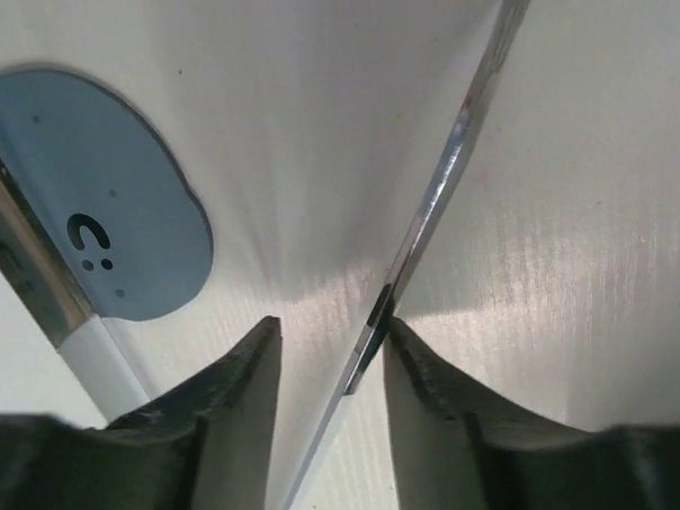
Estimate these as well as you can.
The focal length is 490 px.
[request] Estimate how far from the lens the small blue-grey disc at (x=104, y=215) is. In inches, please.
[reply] 6.1 inches
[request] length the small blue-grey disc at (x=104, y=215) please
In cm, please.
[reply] 8.2 centimetres
